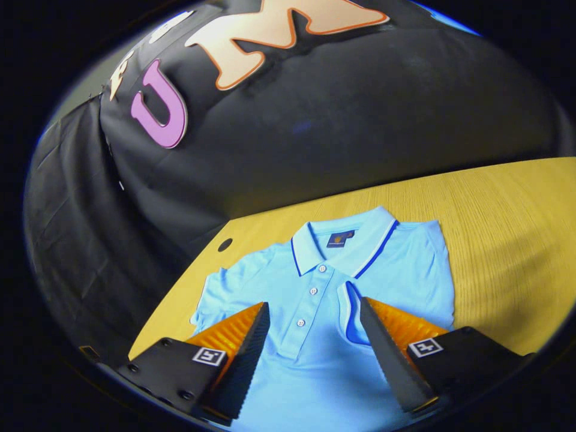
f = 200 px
**Question:** Find the distance between point column 444, row 236 and the camera. Use cm. Return JSON.
**Answer:** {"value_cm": 16}

**Question:** Compare the depth of point column 444, row 192 and point column 159, row 278. Which is farther? Return JSON.
**Answer:** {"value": "point column 159, row 278"}

**Question:** what is distance of point column 344, row 178 to the camera
Use cm. Return JSON.
**Answer:** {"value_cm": 35}

**Question:** Depth reading at point column 252, row 224? Use cm. Return JSON.
**Answer:** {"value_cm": 49}

**Question:** Could you check if point column 342, row 81 is closer to the camera than 10 centimeters? Return JSON.
**Answer:** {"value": false}

**Question:** please estimate depth for point column 378, row 190
Use cm. Return JSON.
**Answer:** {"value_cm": 32}

